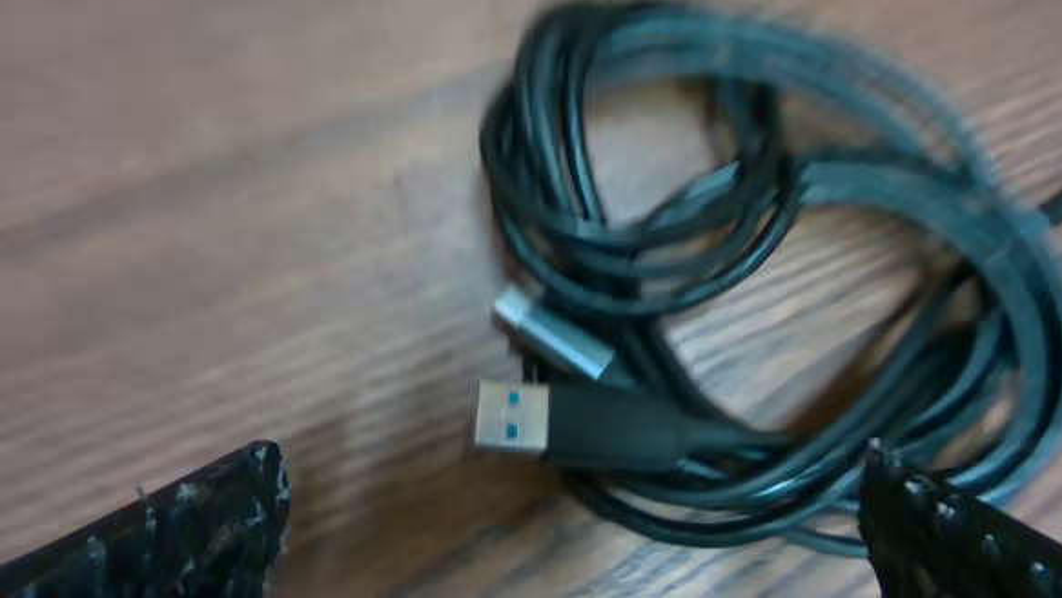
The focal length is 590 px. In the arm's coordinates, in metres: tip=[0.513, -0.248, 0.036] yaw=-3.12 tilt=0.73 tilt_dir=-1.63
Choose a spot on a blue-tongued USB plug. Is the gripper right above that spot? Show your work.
Blue-tongued USB plug: at (514, 418)
Spot straight below the gripper: (572, 473)
Offset right in the picture ≈ -0.011 m
Offset up in the picture ≈ 0.009 m
Picture right, in the arm's axes = (cos(yaw), sin(yaw)) = (cos(-3.12), sin(-3.12)) = (-1.000, -0.022)
Picture up, in the arm's axes = (-sin(yaw), cos(yaw)) = (0.022, -1.000)
Move = offset right × picture right + offset up × picture up = -0.011 × (-1.000, -0.022) + 0.009 × (0.022, -1.000) = (0.011, -0.009) m
New position = tip + move = (0.513, -0.248) + (0.011, -0.009) = (0.524, -0.257) m
Distance to move = √(0.011² + (-0.009)²) = 0.014 m
Lined up (within 0.02 m)? 0.014 < 0.02, so yes
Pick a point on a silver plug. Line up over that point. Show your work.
Silver plug: at (554, 336)
Spot straight below the gripper: (572, 473)
Offset right in the picture ≈ -0.003 m
Offset up in the picture ≈ 0.027 m
Picture right, in the arm's axes = (cos(yaw), sin(yaw)) = (cos(-3.12), sin(-3.12)) = (-1.000, -0.022)
Picture up, in the arm's axes = (-sin(yaw), cos(yaw)) = (0.022, -1.000)
Move = offset right × picture right + offset up × picture up = -0.003 × (-1.000, -0.022) + 0.027 × (0.022, -1.000) = (0.004, -0.027) m
New position = tip + move = (0.513, -0.248) + (0.004, -0.027) = (0.517, -0.275) m
Distance to move = √(0.004² + (-0.027)²) = 0.027 m
Lined up already (within 0.02 m)? 0.027 ≥ 0.02, so no
